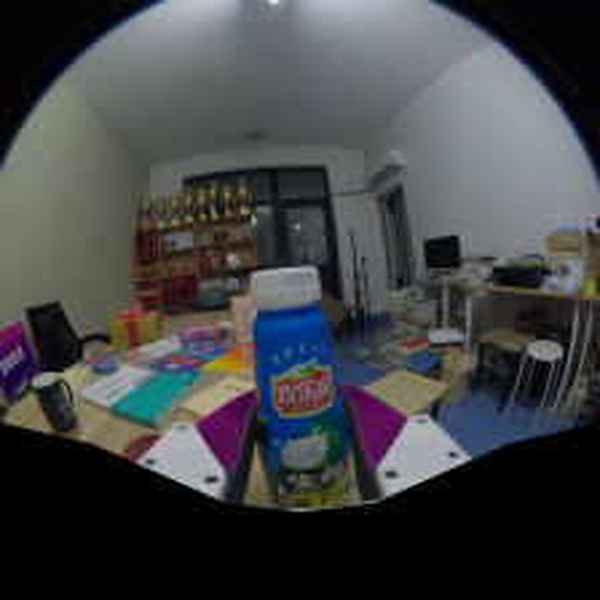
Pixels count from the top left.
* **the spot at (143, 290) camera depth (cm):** 280.7
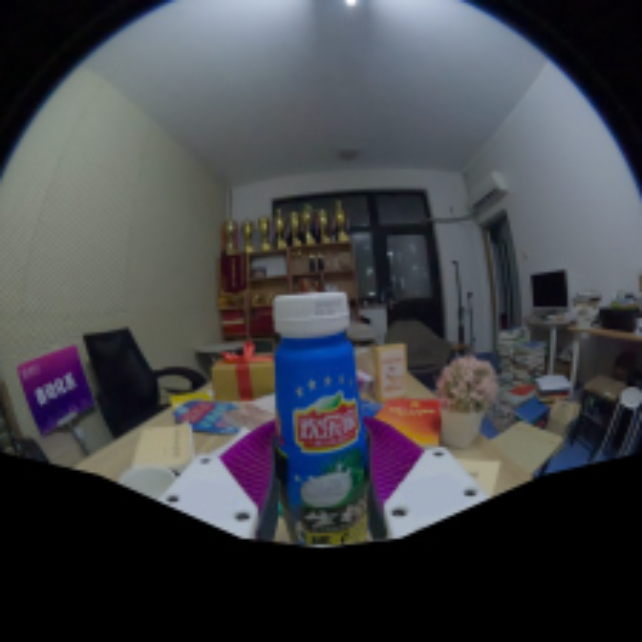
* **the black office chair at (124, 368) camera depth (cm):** 115.0
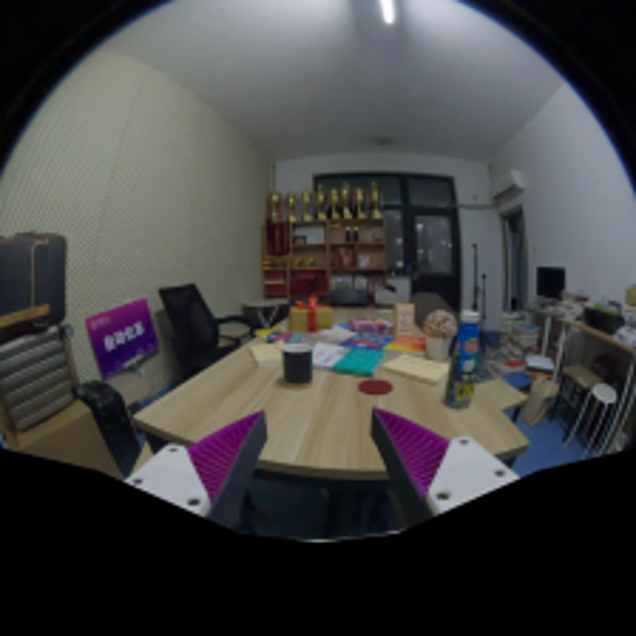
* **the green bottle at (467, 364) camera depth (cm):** 44.7
